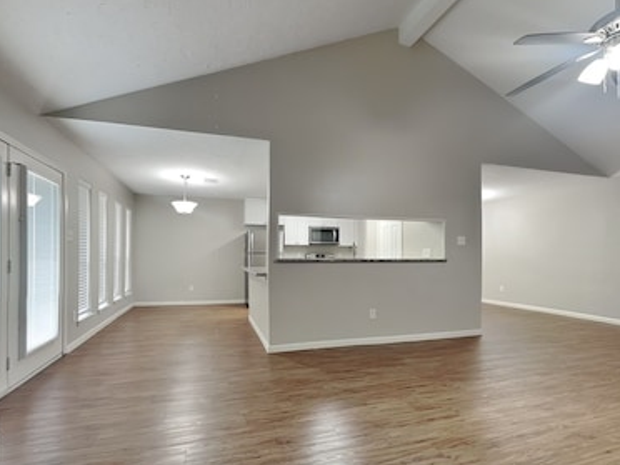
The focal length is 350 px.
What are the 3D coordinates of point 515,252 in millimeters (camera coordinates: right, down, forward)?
(4251, 491, 7625)

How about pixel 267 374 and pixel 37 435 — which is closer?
pixel 37 435

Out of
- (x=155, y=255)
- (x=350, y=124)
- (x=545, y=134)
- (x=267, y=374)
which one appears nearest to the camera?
(x=267, y=374)

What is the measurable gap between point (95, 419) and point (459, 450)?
2.33 meters

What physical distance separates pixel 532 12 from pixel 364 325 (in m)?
3.82

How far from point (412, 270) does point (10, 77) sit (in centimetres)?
444

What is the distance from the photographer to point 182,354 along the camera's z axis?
3723 millimetres

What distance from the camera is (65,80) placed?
2.83 meters

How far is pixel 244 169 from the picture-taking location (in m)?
5.18

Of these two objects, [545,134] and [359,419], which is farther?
[545,134]

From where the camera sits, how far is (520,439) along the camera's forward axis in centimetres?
212

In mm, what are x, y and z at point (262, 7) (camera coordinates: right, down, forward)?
(-416, -1797, 2938)

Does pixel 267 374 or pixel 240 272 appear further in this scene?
pixel 240 272

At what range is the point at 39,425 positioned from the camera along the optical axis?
6.71 ft

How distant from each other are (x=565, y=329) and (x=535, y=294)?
6.00 feet

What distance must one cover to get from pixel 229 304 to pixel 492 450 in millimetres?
6352

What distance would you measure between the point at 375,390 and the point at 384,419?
499 millimetres

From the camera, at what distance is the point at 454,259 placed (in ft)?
15.6

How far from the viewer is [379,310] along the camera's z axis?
4.36 metres

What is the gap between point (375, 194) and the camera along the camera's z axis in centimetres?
444

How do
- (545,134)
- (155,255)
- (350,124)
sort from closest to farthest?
(350,124)
(545,134)
(155,255)

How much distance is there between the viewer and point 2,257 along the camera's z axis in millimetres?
2510

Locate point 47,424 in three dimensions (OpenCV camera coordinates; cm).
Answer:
(-175, 128, 207)
